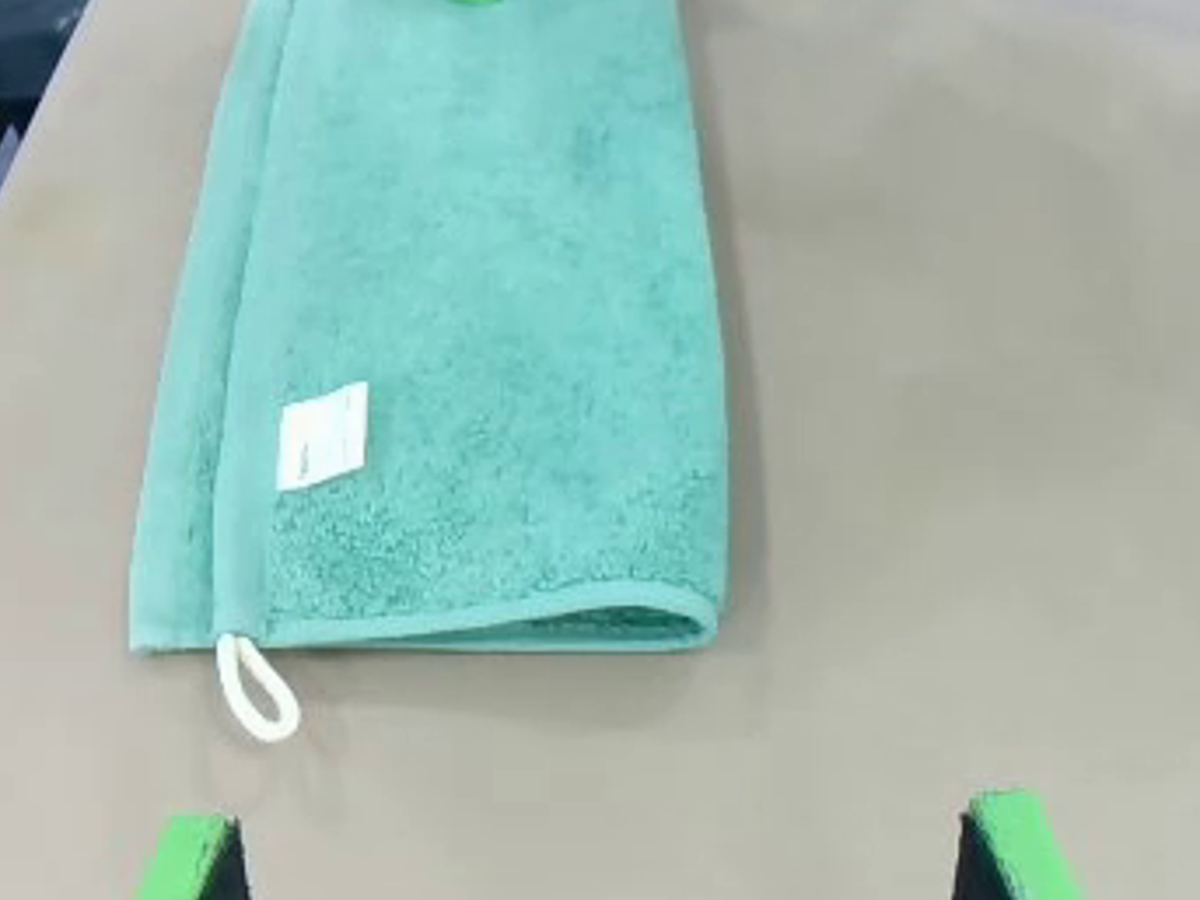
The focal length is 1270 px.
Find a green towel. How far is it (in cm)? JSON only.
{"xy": [470, 295], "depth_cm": 42.3}
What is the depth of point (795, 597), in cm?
37.1
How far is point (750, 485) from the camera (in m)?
0.39
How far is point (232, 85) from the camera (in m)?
0.48
